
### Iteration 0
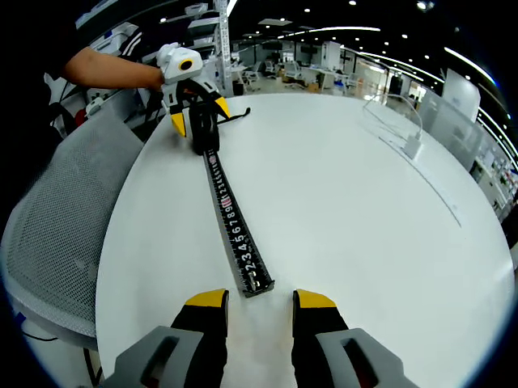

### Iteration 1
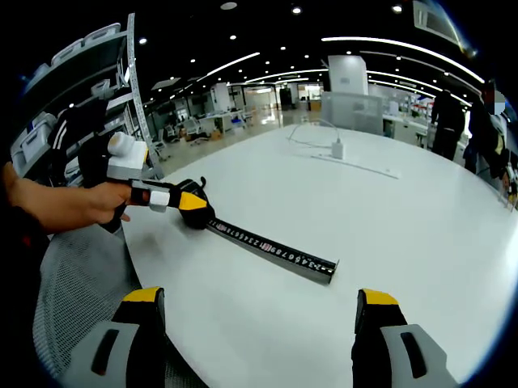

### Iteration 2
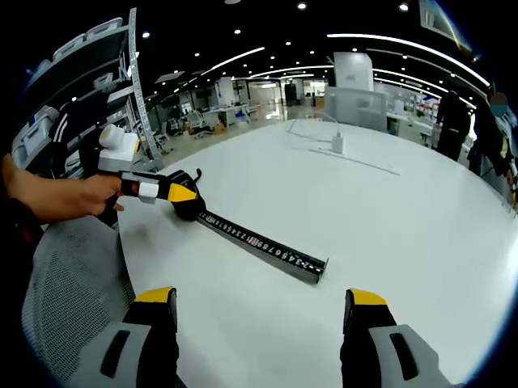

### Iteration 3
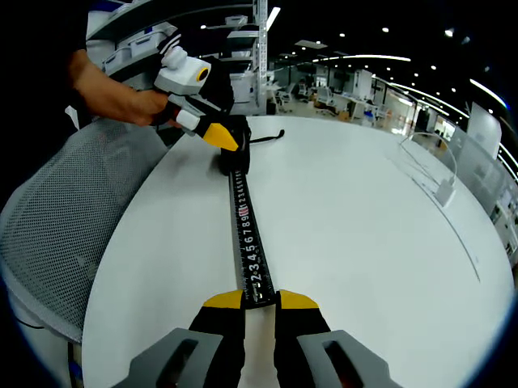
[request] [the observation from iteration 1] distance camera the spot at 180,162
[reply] 308.8 cm
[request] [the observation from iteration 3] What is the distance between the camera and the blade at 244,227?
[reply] 16.6 cm
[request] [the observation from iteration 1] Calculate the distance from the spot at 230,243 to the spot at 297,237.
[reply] 11.1 cm
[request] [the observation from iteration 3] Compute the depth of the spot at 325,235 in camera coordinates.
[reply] 17.9 cm
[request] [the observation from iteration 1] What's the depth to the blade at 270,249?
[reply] 23.9 cm
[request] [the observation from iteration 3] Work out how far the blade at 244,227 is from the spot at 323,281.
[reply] 9.1 cm
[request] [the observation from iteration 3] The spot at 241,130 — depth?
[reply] 23.2 cm
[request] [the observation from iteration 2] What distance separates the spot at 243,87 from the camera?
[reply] 459.9 cm
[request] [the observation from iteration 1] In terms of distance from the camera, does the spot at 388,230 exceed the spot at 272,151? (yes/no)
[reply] no
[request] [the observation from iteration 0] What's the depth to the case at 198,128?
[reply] 24.8 cm
